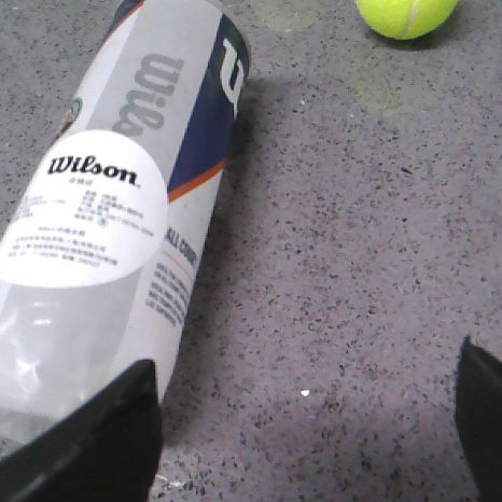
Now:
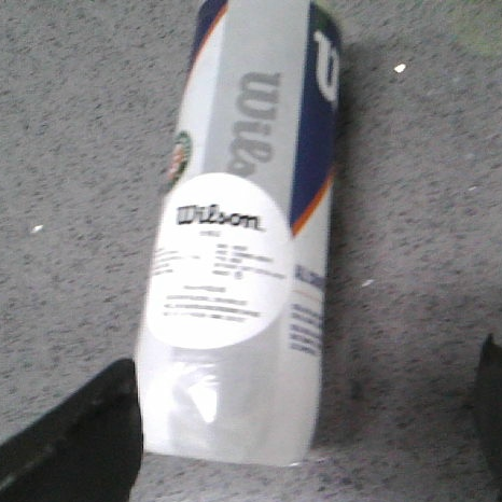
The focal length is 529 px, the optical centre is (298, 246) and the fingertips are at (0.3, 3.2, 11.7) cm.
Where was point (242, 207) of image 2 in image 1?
[121, 162]
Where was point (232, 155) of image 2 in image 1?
[120, 117]
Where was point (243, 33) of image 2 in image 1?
[154, 22]
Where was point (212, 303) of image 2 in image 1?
[67, 244]
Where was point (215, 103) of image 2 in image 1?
[114, 74]
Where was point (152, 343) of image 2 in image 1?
out of view
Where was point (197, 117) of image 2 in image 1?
[94, 86]
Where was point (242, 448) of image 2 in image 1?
[70, 404]
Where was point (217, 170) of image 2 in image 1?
[101, 128]
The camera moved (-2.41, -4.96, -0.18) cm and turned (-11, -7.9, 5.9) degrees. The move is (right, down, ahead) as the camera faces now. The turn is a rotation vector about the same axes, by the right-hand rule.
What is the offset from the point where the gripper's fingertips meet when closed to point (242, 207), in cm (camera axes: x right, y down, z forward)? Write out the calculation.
In image 1: (121, 162)
Lens distortion: small
Without the rotation = (121, 162) rotated by (11, 7.9, -5.9) degrees = (180, 74)
Disparity in y = 74 - 207 = -133 px
Pixels from centre = 74 - 246 = -172 px
Depth = (focal length * move down - pixels from centre * move ahead) / disparity = (529 * (-4.96) - (-172) * (-0.18)) / (-133) = (-2623.84 - 30.96) / (-133) = -2654.8 / (-133) = 20.0 cm
Right of the camera = (x - centre x) * depth / focal length = (242 - 298) * 20.0 / 529 = -2.1 cm
Down from the camera = (y - centre y) * depth / focal length = (207 - 246) * 20.0 / 529 = -1.5 cm
From the fingertips = (right, down, depth) - fingertips = (-2.1, -1.5, 20.0) - (0.3, 3.2, 11.7) = (-2.4, -4.7, 8.3) cm
Is that point where the fingertips would close? no
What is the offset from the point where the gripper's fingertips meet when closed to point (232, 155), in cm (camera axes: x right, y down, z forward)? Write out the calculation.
In image 1: (120, 117)
Lens distortion: small
Without the rotation = (120, 117) rotated by (11, 7.9, -5.9) degrees = (172, 27)
Disparity in y = 27 - 155 = -128 px
Pixels from centre = 27 - 246 = -219 px
Depth = (focal length * move down - pixels from centre * move ahead) / disparity = (529 * (-4.96) - (-219) * (-0.18)) / (-128) = (-2623.84 - 39.42) / (-128) = -2663.26 / (-128) = 20.8 cm
Right of the camera = (x - centre x) * depth / focal length = (232 - 298) * 20.8 / 529 = -2.6 cm
Down from the camera = (y - centre y) * depth / focal length = (155 - 246) * 20.8 / 529 = -3.6 cm
From the fingertips = (right, down, depth) - fingertips = (-2.6, -3.6, 20.8) - (0.3, 3.2, 11.7) = (-2.9, -6.8, 9.1) cm
Is that point where the fingertips would close? no
